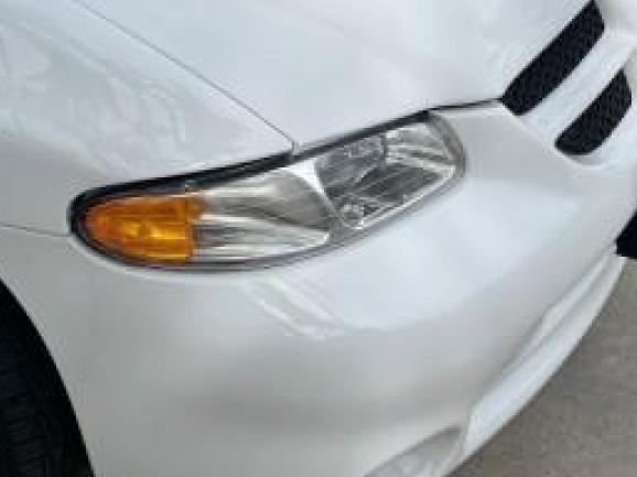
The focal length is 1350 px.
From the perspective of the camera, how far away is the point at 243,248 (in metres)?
1.76

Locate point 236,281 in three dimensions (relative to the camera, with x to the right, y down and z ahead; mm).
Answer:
(-106, 55, 1741)

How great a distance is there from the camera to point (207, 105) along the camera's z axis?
67.6 inches

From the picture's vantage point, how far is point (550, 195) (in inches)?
79.5

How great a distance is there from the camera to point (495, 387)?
207cm

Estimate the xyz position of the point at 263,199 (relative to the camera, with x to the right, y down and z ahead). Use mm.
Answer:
(-71, -50, 1755)

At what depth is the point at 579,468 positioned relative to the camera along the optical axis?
2586 mm

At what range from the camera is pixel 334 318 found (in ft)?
5.78

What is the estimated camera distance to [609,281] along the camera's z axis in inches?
96.4

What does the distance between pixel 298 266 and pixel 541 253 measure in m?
0.40

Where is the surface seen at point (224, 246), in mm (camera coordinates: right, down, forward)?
(-122, 10, 1754)

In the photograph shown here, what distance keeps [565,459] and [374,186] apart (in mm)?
979

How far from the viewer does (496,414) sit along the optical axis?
209 cm

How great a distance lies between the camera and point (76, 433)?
2.01 metres
